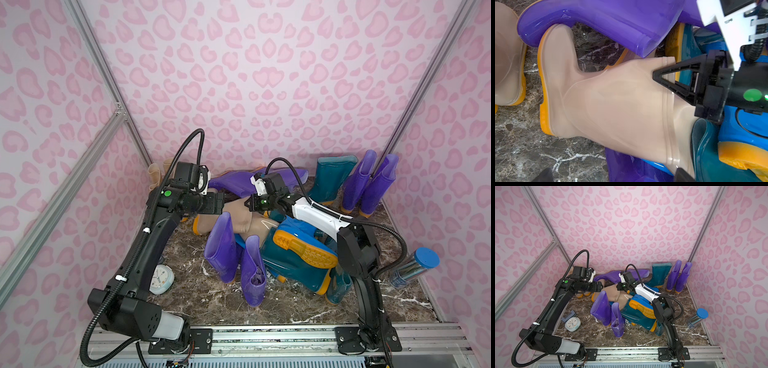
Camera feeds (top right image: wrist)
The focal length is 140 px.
The fallen purple boot at column 601, row 9 is located 32cm from the end effector's fingertips.
The blue boot at column 753, row 129 is located 29cm from the end effector's fingertips.
The beige boot at column 612, row 102 is located 16cm from the end effector's fingertips.
